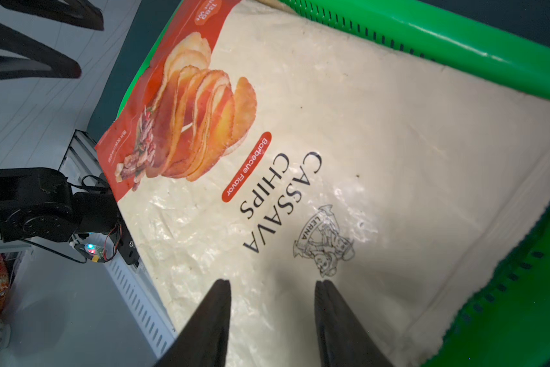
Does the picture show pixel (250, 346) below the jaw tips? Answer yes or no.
Yes.
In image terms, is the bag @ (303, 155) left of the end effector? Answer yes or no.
No.
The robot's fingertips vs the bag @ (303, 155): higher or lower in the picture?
The robot's fingertips are lower in the picture.
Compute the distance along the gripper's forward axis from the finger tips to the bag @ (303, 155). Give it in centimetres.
The remaining forward travel before the fingers are even with the bag @ (303, 155) is 5.5 centimetres.
